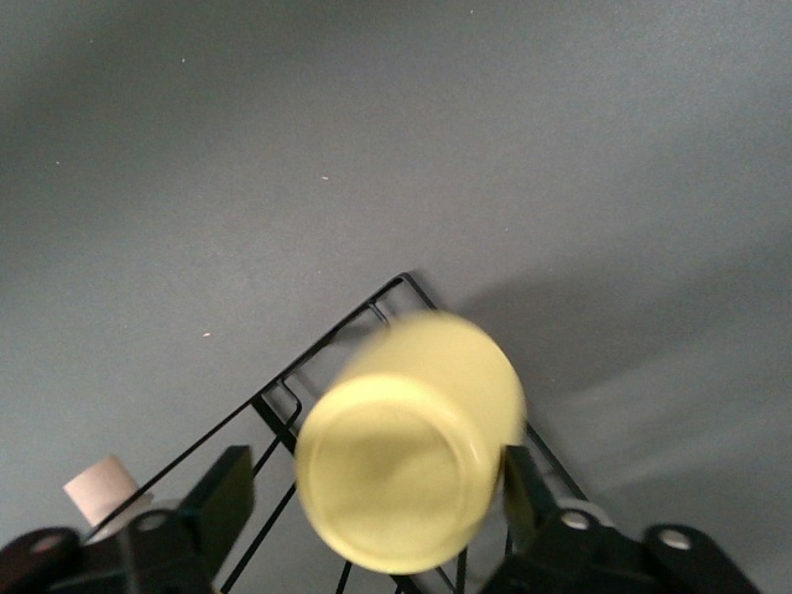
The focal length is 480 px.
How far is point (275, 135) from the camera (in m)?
0.28
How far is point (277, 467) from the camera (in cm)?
32.3
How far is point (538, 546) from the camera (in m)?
0.10
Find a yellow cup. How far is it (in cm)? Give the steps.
Position in the image: (400, 446)
Opposite edges: (323, 398), (495, 484)
Span in pixels = sqrt((495 - 323)**2 + (484 - 398)**2) = 192 px
Physical span ~ 5.5 cm
Depth = focal length * physical span / span in pixels = 480 * 5.5 / 192 = 13.8 cm
